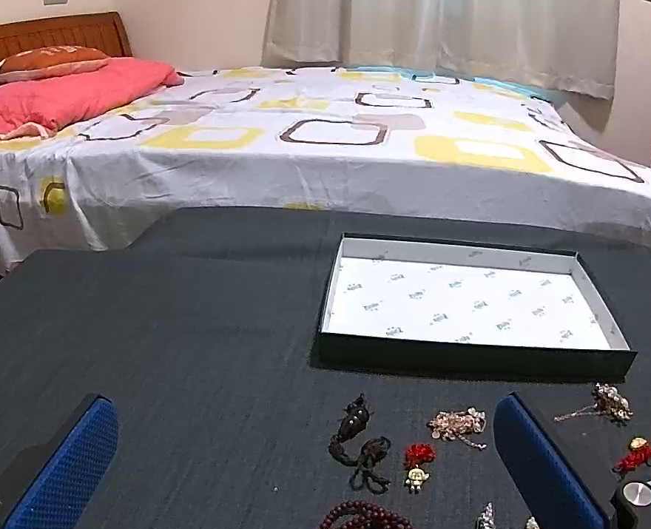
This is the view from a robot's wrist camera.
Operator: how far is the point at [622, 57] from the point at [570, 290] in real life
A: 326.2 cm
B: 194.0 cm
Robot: B
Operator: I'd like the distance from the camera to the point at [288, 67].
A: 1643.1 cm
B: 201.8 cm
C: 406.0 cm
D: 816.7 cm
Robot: B
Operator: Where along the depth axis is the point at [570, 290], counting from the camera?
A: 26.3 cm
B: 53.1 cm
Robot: B
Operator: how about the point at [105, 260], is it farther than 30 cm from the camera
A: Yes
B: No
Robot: A
